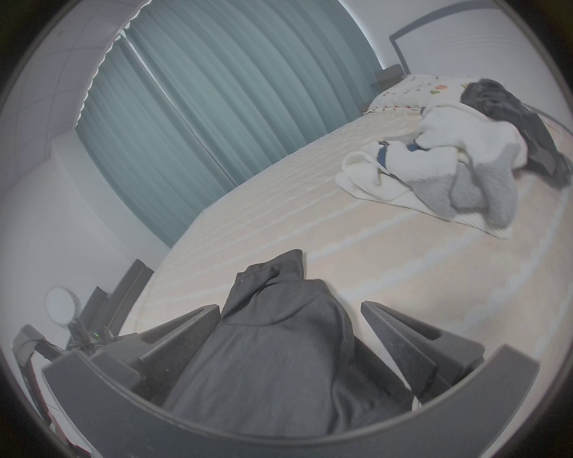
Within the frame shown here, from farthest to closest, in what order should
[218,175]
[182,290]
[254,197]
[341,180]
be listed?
[218,175] > [254,197] > [182,290] > [341,180]

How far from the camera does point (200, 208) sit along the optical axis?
167.8cm

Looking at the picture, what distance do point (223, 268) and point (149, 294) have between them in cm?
60.5

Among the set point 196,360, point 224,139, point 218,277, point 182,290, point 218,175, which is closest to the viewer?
point 196,360

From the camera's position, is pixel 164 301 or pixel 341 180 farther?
pixel 164 301

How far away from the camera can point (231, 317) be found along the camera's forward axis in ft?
0.693

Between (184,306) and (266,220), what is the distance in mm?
314

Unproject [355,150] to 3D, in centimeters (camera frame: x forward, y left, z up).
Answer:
(44.5, -22.5, 25.7)

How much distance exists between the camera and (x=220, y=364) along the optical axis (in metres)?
0.159

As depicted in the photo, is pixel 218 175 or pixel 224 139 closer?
pixel 224 139

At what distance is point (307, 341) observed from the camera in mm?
138

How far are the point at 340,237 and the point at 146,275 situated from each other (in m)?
2.458

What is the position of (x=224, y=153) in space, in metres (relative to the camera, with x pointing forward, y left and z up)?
(1.300, 0.581, 0.707)

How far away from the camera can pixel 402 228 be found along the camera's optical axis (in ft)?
0.581

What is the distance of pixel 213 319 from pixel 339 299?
136mm

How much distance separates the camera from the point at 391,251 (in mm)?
166

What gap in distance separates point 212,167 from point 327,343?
5.373 feet

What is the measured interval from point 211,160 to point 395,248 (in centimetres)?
160.6

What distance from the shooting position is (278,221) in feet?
1.235

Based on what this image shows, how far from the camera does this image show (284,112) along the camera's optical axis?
109.0 cm

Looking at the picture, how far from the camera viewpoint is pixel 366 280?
16.0cm

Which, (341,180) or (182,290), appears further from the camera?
(182,290)

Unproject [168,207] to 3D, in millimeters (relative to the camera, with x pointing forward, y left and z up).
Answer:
(1665, 1500, 272)
